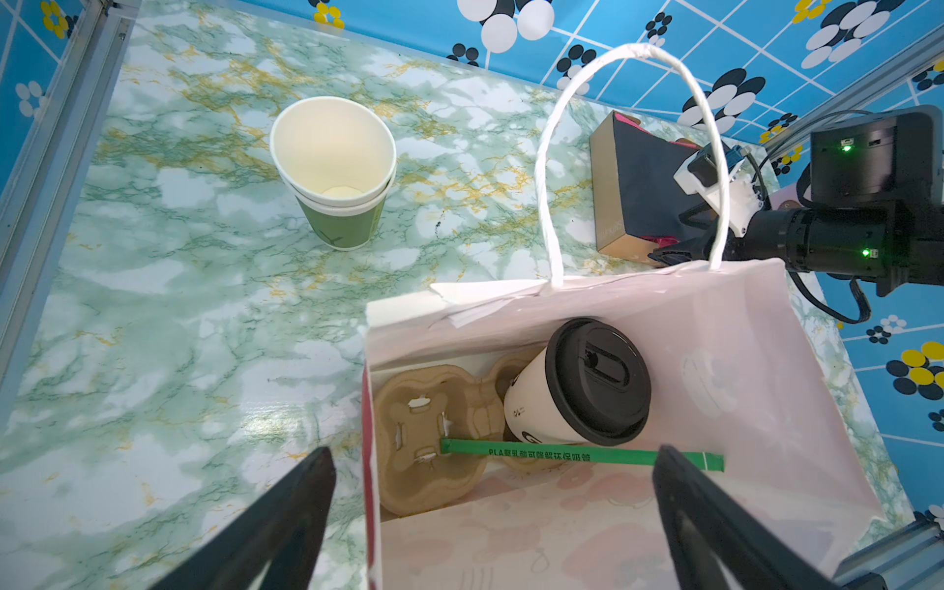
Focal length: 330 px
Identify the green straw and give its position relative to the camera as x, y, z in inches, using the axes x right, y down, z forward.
[0.5, 5.5, 11.3]
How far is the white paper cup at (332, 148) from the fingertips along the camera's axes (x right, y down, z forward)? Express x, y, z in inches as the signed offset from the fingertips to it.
[-5.4, -6.2, 7.7]
